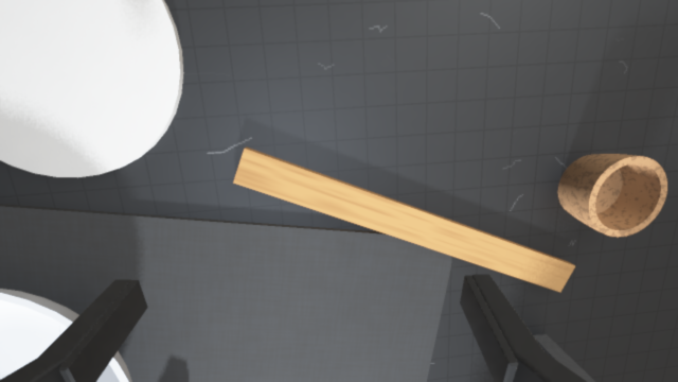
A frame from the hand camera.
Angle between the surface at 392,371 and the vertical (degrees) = 90
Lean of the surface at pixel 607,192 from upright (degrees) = 90
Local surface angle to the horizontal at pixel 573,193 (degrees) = 83
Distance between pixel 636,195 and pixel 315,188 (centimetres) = 15
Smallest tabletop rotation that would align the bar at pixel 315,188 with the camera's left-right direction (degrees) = 21
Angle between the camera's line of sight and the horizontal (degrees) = 74
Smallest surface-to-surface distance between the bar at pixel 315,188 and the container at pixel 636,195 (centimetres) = 2
